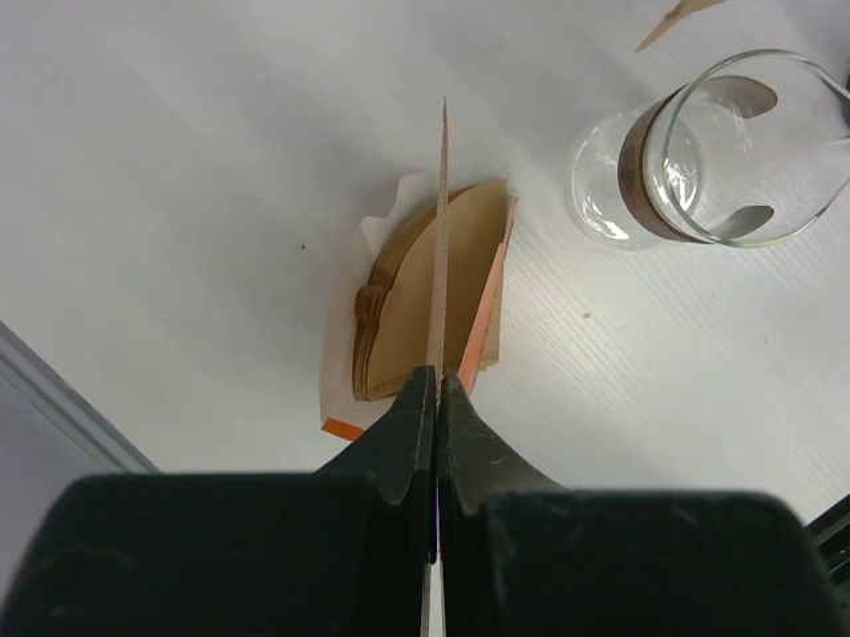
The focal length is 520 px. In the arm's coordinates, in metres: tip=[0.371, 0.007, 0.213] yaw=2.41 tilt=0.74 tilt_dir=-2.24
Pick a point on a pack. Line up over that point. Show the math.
Pack: pixel (415, 299)
Where the gripper would land: (450, 330)
Gap right in the image ≈ -0.018 m
Gap up in the image ≈ 0.014 m
Image right, in the arm's axes = (cos(yaw), sin(yaw)) = (cos(2.41), sin(2.41)) = (-0.744, 0.668)
Image up, in the arm's axes = (-sin(yaw), cos(yaw)) = (-0.668, -0.744)
Move = gap right × image right + gap up × image up = -0.018 × (-0.744, 0.668) + 0.014 × (-0.668, -0.744) = (0.004, -0.022) m
Goal = tip + move = (0.371, 0.007) + (0.004, -0.022) = (0.375, -0.015) m
Length of the move = √(0.004² + (-0.022)²) = 0.022 m
Lined up to begin with (within 0.02 m)? 0.022 ≥ 0.02, so no
